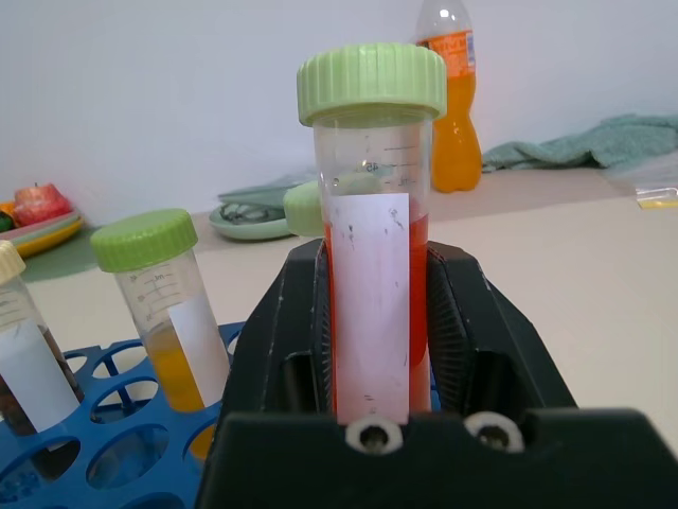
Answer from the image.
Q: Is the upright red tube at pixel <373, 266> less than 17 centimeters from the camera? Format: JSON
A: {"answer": true}
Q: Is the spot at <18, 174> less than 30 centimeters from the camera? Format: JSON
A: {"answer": false}
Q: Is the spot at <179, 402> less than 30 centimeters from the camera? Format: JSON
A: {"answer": true}
